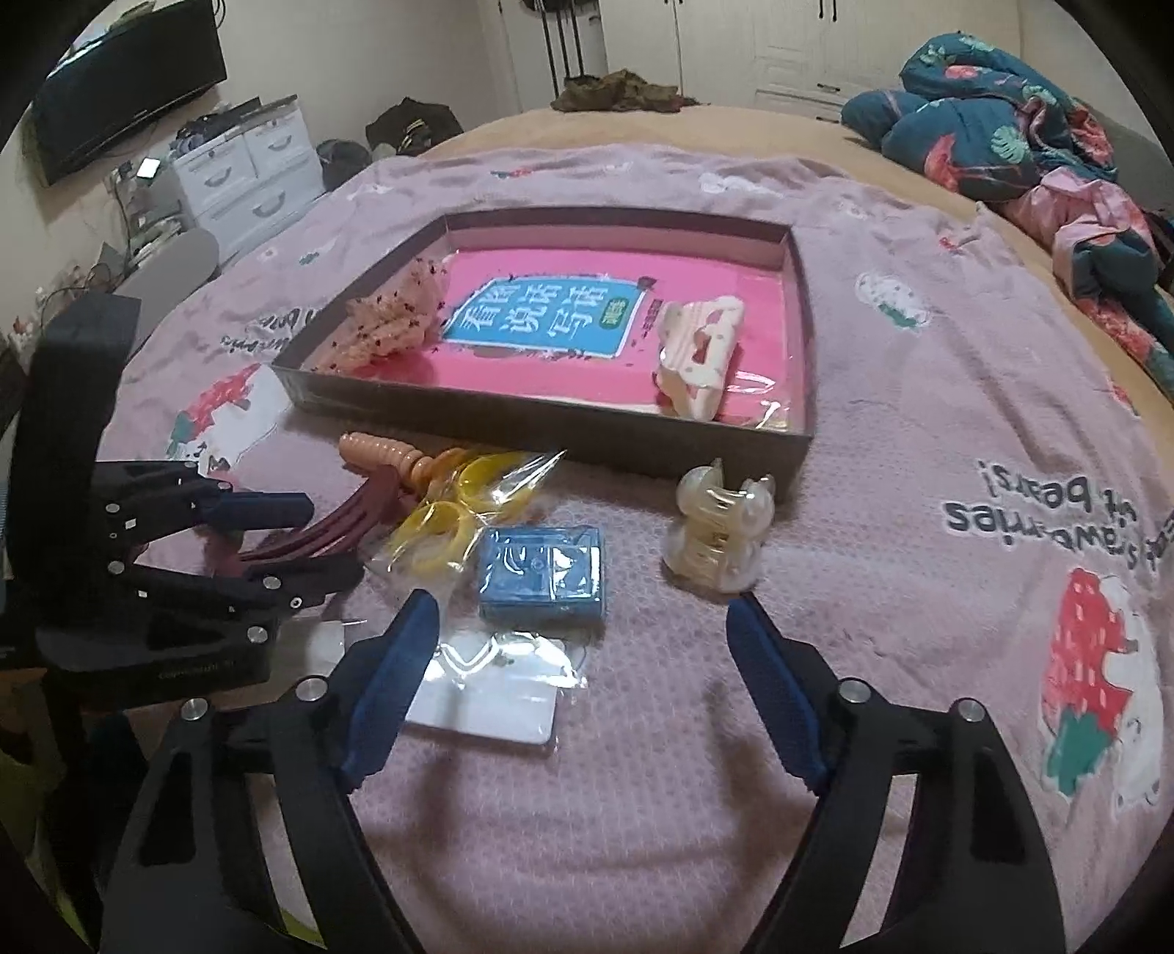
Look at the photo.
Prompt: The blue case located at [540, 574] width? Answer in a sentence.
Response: It measures about 4.3 centimetres.

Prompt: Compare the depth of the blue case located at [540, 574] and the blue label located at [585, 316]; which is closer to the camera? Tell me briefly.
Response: The blue case.

